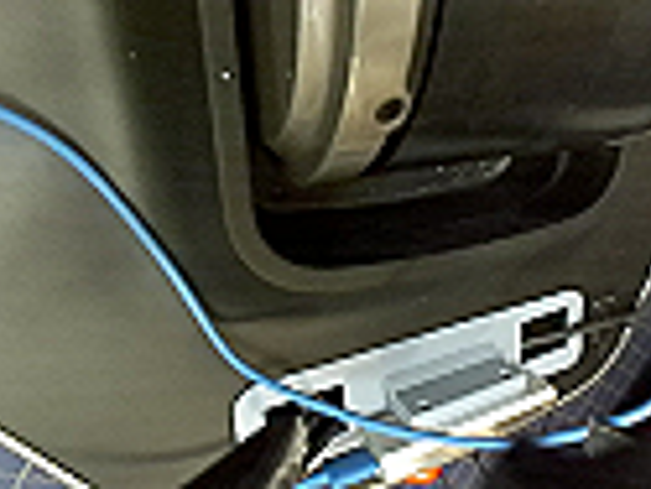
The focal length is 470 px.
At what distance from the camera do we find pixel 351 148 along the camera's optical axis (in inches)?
5.17

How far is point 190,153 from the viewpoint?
0.556 ft

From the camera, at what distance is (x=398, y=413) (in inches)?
8.91

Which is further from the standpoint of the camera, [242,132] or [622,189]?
[622,189]

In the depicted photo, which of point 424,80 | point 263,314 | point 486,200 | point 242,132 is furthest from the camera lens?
point 486,200

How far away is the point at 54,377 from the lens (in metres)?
0.177

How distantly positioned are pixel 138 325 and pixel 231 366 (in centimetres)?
4.3

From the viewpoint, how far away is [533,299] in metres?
0.266

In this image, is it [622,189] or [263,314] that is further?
[622,189]

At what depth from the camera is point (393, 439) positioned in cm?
21.5

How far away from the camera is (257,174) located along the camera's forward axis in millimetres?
229

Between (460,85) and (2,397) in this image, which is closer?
(460,85)

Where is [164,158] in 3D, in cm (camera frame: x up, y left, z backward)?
(3.0, 5.6, -17.0)

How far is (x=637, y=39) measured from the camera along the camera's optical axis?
134mm

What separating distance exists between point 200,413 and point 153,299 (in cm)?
5.6

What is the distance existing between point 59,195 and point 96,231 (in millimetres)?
16

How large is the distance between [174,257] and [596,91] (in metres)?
0.158

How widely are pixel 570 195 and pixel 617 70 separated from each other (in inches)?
4.72

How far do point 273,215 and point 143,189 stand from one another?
7.1 cm

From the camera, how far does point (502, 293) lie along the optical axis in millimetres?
255

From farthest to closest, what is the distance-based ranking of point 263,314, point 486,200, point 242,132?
point 486,200, point 263,314, point 242,132

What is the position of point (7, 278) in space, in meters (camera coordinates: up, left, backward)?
(-0.012, 0.107, -0.166)

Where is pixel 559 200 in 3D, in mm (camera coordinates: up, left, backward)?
(24, -128, -246)
